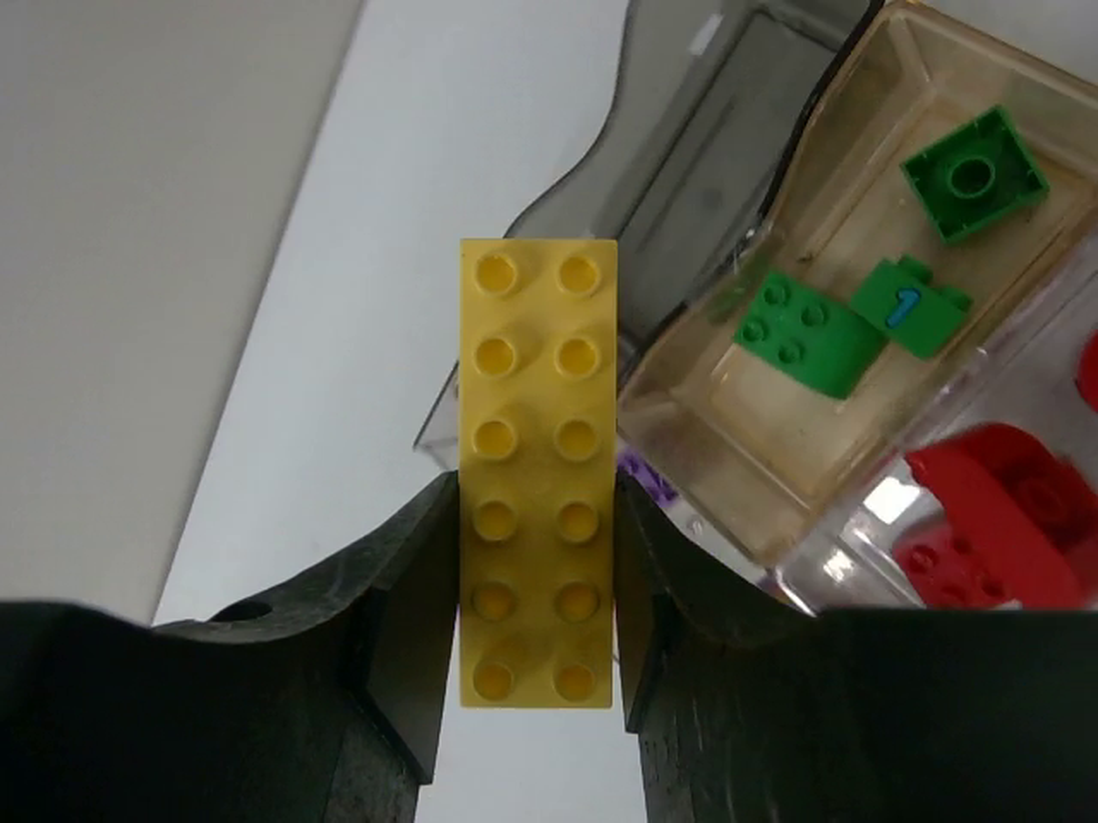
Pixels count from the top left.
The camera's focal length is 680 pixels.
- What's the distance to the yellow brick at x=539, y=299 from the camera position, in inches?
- Approximately 5.4 inches
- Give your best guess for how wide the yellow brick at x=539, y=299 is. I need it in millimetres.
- Approximately 31 millimetres
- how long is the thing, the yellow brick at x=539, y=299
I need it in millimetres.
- Approximately 97 millimetres
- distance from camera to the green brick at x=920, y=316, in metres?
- Approximately 0.216 metres
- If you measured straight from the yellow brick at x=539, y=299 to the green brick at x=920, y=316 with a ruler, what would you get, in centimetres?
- Approximately 14.5 centimetres
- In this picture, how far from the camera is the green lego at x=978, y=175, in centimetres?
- Approximately 21.6 centimetres
